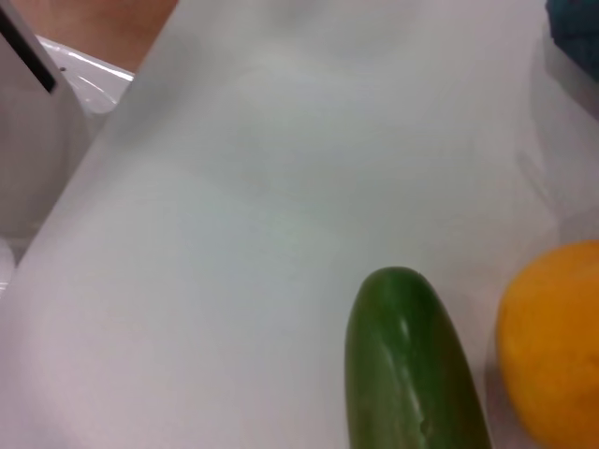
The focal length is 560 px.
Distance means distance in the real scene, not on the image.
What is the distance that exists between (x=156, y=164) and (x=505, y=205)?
15.3cm

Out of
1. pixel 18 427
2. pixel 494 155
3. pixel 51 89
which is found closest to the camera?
pixel 18 427

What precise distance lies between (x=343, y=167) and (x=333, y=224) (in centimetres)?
2.6

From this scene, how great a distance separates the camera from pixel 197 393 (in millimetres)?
223

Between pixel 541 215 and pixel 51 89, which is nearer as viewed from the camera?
pixel 541 215

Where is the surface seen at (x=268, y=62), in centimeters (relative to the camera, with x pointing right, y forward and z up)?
(-1.7, 26.1, 7.6)

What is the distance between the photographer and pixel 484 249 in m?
0.244

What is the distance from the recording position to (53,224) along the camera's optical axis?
237 millimetres

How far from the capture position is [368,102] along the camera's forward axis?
25.9 centimetres

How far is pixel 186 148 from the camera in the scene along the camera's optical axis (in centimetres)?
24.8

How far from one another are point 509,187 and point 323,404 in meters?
0.124

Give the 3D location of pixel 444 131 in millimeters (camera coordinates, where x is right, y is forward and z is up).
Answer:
(63, 257, 43)

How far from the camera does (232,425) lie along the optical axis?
22.1cm

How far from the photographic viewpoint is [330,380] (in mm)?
227

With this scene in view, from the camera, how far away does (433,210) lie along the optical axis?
24.7 centimetres

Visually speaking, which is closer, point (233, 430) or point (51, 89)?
point (233, 430)

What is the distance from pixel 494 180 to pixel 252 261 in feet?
0.370

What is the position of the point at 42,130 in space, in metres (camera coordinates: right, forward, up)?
(-0.302, 0.656, 0.110)

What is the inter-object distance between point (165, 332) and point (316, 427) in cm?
7.1

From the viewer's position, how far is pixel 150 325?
22.9cm

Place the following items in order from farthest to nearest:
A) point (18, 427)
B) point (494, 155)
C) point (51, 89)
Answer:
point (51, 89) > point (494, 155) > point (18, 427)
